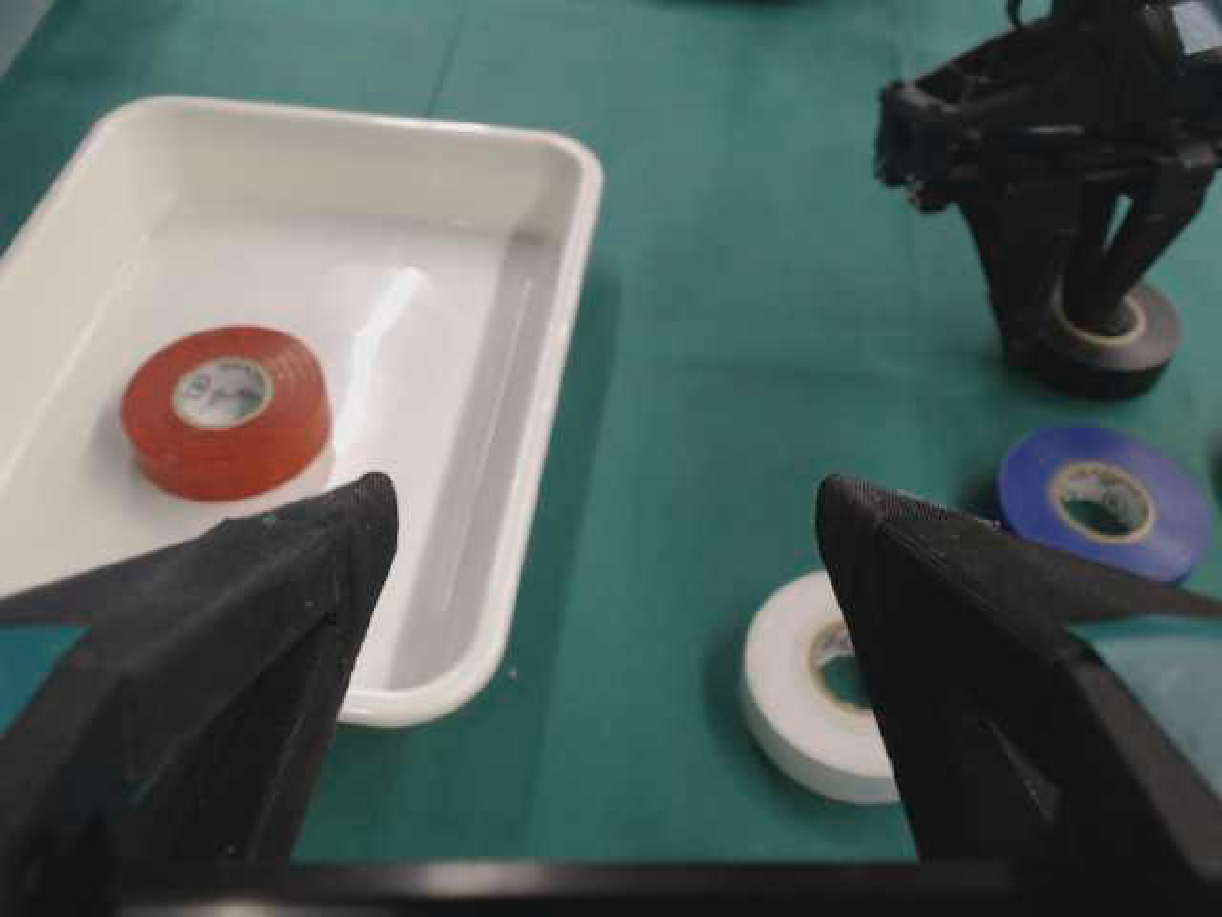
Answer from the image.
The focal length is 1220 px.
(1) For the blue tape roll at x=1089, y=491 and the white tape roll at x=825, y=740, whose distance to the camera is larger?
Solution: the blue tape roll
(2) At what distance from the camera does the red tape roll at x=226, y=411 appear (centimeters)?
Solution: 44.8 centimeters
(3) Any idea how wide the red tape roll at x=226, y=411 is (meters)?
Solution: 0.071 meters
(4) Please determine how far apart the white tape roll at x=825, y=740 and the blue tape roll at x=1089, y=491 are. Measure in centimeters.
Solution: 15.4 centimeters
